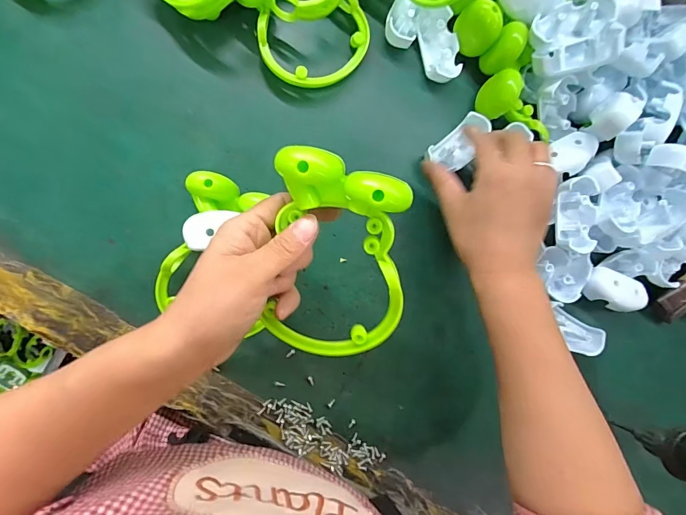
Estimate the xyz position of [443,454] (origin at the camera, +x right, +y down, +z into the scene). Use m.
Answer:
(0.097, 0.190, 0.374)

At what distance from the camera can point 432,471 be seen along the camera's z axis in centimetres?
37.1

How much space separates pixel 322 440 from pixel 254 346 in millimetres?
106

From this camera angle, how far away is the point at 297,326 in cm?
34.9

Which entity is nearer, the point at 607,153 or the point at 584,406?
the point at 584,406

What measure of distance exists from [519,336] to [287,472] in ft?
0.629

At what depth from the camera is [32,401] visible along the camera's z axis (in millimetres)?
202

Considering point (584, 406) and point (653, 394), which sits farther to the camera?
point (653, 394)

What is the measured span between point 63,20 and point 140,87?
8.4 centimetres

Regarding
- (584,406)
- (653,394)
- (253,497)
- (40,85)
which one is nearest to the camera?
(253,497)

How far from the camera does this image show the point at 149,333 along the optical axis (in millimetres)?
209

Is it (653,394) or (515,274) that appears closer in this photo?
(515,274)

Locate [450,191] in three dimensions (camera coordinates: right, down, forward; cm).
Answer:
(8.6, -5.3, 31.2)

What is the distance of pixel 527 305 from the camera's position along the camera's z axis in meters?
0.277

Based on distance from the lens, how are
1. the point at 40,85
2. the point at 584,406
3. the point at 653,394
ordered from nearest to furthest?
1. the point at 584,406
2. the point at 40,85
3. the point at 653,394

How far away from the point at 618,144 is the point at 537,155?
0.100m

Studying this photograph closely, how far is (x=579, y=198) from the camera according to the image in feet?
1.115

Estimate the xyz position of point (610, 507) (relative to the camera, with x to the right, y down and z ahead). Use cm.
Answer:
(16.3, 15.2, 23.6)

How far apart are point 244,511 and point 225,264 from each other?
13.5cm

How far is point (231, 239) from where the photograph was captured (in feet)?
0.733

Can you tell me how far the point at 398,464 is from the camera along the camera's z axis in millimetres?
362

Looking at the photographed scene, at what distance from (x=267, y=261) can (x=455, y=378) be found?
241mm

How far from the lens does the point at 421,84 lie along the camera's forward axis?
36.8 cm
